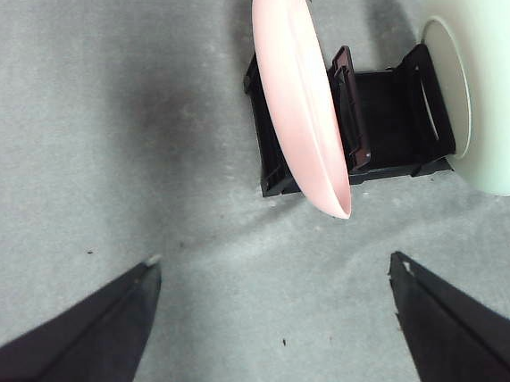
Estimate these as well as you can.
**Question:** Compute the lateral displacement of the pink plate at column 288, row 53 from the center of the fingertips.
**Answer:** Just about 6 mm to the right.

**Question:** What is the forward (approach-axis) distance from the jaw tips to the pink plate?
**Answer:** The pink plate: 133 mm.

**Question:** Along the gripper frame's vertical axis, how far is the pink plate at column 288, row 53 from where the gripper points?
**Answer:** You'd move 52 mm up.

